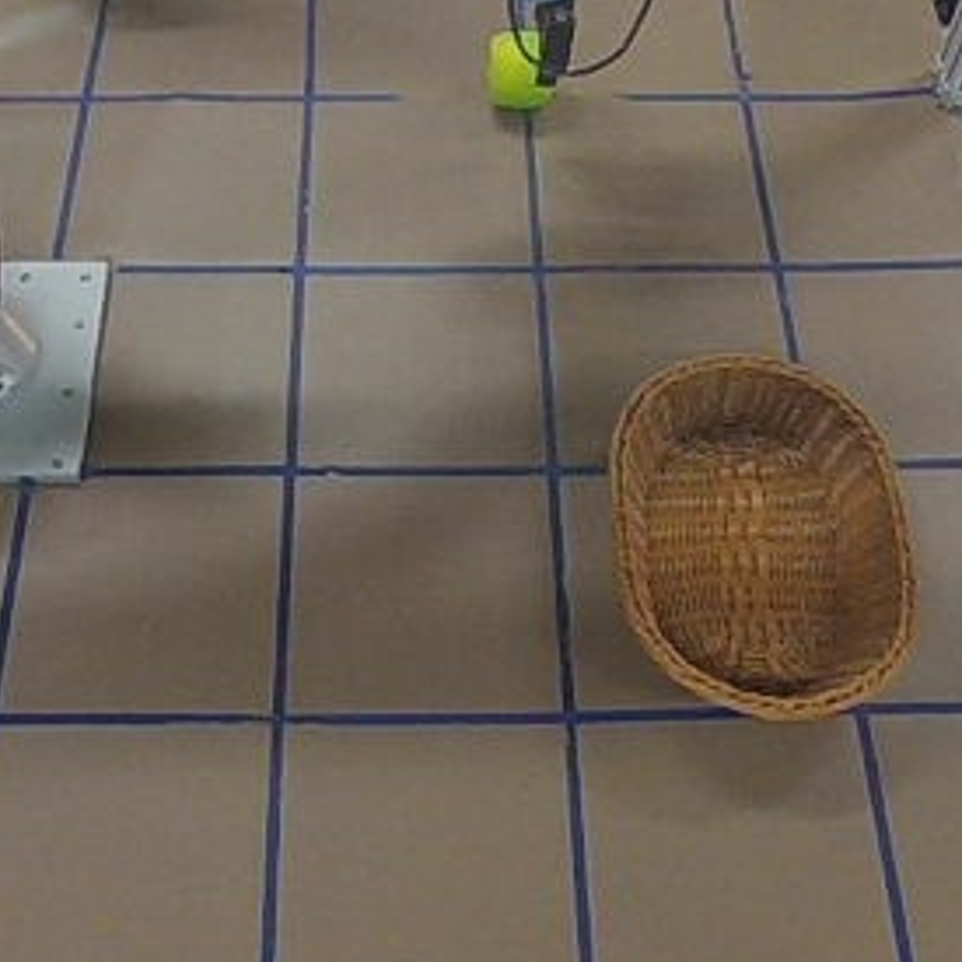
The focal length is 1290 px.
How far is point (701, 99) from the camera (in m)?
1.41
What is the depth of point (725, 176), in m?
1.35
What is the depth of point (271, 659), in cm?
108.9
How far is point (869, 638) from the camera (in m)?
1.03
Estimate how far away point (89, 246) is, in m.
1.31
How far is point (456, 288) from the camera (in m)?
1.28
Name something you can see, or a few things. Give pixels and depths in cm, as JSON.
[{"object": "wicker basket", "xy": [764, 515], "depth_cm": 113.3}]
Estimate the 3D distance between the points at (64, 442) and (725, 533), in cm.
60.0
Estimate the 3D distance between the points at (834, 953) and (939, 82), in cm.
94.6
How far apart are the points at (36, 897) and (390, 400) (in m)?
0.54
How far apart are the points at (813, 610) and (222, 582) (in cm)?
50.5
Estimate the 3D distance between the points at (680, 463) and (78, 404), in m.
0.56
